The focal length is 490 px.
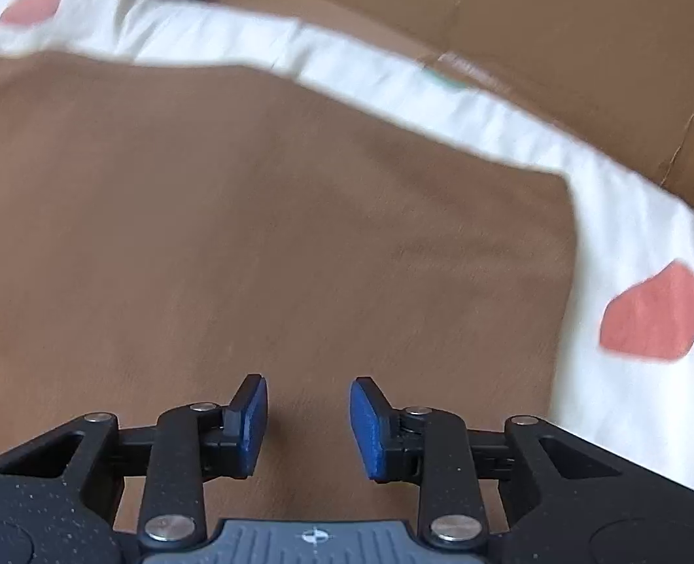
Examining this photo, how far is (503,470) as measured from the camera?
0.285 feet

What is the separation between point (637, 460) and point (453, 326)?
11.3 cm

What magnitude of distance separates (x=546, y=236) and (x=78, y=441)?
0.778 feet

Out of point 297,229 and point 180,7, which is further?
point 180,7

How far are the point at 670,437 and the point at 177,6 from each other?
523 mm

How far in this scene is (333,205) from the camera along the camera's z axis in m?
0.257

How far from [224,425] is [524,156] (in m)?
0.273

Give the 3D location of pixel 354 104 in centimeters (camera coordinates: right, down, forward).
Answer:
(0.5, -11.5, 30.4)

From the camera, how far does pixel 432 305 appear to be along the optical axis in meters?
0.228

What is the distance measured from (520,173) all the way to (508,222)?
0.046 meters

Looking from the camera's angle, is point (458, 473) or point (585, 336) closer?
point (458, 473)

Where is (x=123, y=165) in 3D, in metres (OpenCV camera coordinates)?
(-0.142, -0.074, 0.282)

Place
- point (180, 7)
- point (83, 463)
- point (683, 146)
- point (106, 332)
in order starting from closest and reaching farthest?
point (83, 463) < point (106, 332) < point (683, 146) < point (180, 7)

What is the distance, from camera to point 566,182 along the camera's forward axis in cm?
28.1

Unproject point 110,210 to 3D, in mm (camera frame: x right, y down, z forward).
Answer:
(-139, -42, 263)

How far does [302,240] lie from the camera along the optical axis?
0.799 feet

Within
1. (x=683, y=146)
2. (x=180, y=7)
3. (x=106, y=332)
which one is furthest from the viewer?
(x=180, y=7)

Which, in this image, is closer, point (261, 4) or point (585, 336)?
point (585, 336)

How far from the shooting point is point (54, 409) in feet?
0.643

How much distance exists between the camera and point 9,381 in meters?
0.202

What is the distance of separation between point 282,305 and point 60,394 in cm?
11.7

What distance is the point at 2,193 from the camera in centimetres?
27.3

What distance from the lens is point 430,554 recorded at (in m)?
0.053
